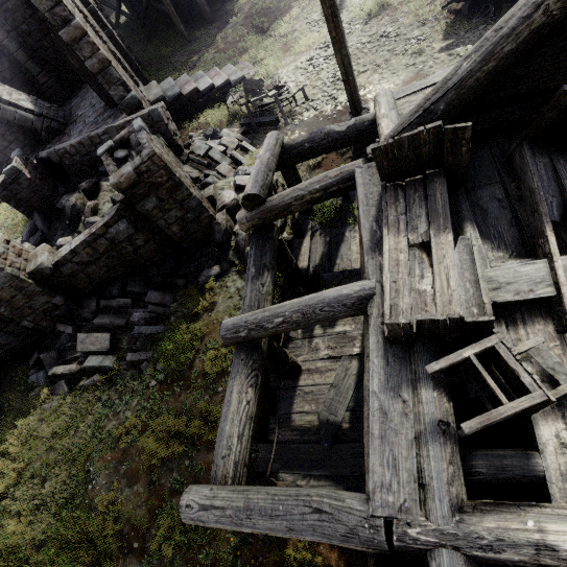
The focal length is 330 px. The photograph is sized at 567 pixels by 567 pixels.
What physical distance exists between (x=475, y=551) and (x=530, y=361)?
1606 mm

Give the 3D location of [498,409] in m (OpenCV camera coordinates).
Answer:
(1.55, 0.91, 2.35)

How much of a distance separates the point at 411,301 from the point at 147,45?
28.2 m

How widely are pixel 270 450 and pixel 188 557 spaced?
230 centimetres

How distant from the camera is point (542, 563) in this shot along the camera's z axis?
216 cm

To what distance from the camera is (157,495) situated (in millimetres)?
6662

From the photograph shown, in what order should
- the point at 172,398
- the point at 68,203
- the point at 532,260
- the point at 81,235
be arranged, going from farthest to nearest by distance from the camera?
the point at 68,203
the point at 81,235
the point at 172,398
the point at 532,260

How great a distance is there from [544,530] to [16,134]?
81.3 feet

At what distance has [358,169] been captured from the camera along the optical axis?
4934mm

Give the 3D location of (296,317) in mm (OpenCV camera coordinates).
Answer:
(166, 455, 4321)

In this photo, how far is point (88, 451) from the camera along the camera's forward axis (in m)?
7.53

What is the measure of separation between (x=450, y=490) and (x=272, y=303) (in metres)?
3.73

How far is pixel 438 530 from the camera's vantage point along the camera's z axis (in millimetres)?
2401

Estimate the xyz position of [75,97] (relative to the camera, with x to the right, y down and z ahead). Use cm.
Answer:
(-1276, -1138, 2107)

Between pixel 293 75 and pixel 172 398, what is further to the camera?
pixel 293 75

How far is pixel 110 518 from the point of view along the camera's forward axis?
21.6 ft

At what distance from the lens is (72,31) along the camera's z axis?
1125 centimetres

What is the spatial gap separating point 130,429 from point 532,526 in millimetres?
7634

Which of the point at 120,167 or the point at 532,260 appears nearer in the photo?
the point at 532,260

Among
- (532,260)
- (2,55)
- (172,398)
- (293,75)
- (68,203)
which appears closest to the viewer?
(532,260)

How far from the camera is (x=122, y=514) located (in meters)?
6.63

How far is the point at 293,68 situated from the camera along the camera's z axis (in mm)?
14979

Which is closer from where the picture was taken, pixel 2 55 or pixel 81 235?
pixel 81 235
